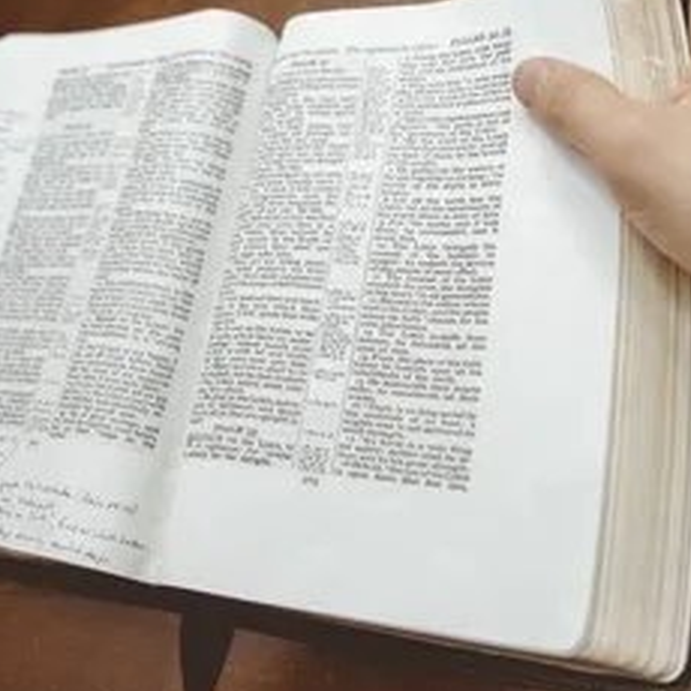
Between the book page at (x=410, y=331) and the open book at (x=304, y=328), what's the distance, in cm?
3.6 cm
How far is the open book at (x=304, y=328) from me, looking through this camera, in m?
0.425 m
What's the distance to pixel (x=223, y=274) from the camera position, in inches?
17.7 in
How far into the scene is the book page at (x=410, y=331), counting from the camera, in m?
0.409 m
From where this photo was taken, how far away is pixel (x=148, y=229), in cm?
46.5 cm
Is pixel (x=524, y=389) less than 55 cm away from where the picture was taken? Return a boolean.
true
